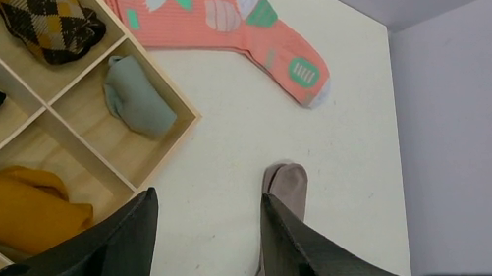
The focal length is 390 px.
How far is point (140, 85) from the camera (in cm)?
38.2
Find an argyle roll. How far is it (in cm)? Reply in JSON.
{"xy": [38, 5], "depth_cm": 31.6}
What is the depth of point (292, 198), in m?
0.560
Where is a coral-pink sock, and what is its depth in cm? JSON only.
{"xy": [206, 15], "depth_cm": 48.5}
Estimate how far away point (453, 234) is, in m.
0.727
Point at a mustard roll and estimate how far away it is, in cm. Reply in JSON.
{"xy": [20, 206], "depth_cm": 29.5}
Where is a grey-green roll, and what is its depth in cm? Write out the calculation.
Pixel: (136, 98)
Endpoints: (108, 64), (160, 137)
Apparent size = √((160 - 108)² + (137 - 64)²) = 90 px
Actual size ≈ 8.8 cm
Depth = focal length × actual size / apparent size = 390 × 8.8 / 90 = 38.1 cm
